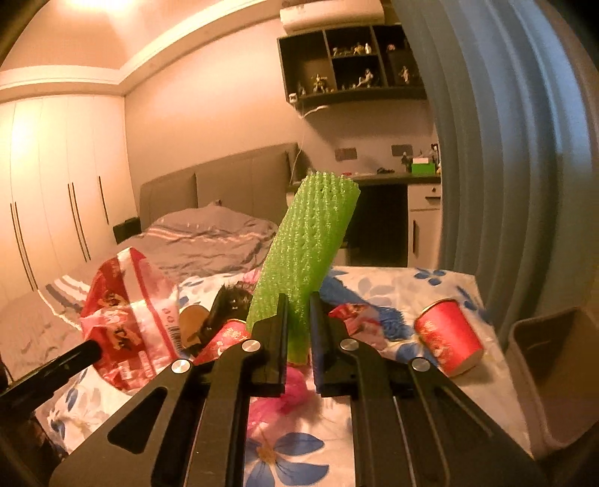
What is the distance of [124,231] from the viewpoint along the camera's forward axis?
6.976 feet

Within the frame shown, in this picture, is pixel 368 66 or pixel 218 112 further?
pixel 218 112

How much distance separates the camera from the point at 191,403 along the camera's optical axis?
5.3 cm

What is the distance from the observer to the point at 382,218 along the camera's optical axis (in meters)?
1.399

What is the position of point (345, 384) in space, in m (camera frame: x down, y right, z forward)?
(0.044, 0.015, 0.062)

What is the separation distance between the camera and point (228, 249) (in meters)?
1.256

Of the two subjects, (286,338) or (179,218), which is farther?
(179,218)

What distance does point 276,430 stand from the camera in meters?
0.172

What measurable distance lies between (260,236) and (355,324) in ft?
3.965

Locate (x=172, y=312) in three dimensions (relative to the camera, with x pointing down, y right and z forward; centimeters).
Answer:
(6.4, -12.1, 19.2)

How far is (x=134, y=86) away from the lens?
6.040 feet

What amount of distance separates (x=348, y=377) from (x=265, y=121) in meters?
1.995

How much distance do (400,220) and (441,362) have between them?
1241 millimetres

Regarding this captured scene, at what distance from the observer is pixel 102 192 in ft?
6.255

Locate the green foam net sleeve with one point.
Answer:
(307, 255)

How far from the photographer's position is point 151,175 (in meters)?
2.175

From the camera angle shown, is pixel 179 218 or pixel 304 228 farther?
pixel 179 218

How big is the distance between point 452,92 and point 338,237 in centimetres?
108.4
